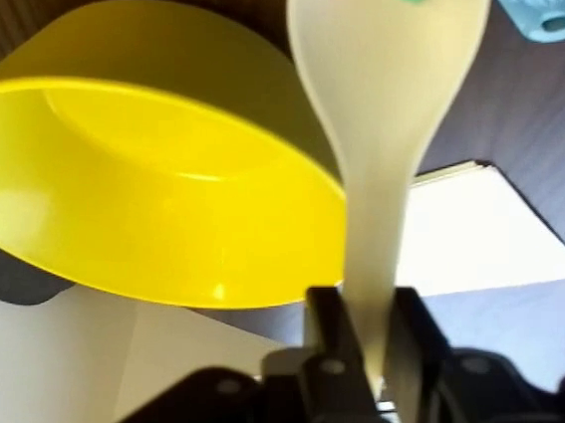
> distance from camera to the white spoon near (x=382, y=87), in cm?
14.2 cm
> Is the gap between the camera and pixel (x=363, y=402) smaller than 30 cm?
yep
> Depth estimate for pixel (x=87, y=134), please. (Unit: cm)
35.4 cm
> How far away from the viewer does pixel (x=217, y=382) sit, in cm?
11.7 cm
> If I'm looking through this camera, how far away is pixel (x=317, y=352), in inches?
5.3 in
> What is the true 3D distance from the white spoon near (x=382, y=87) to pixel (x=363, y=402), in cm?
6.0 cm
